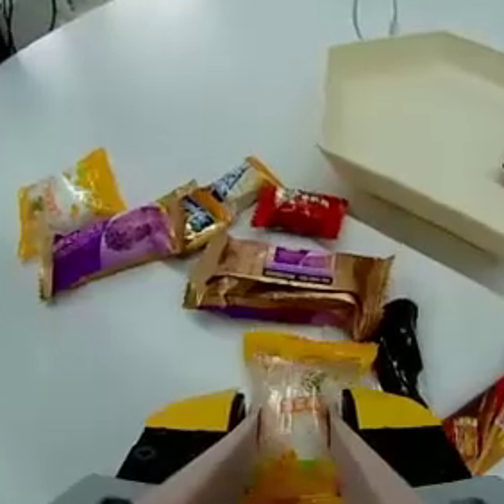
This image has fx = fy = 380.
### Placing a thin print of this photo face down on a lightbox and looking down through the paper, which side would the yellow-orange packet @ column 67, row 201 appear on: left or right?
right

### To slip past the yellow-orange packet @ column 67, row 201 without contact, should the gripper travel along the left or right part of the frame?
right

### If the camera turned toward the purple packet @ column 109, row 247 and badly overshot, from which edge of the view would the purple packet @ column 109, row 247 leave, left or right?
right

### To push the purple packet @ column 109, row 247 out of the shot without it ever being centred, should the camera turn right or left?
right

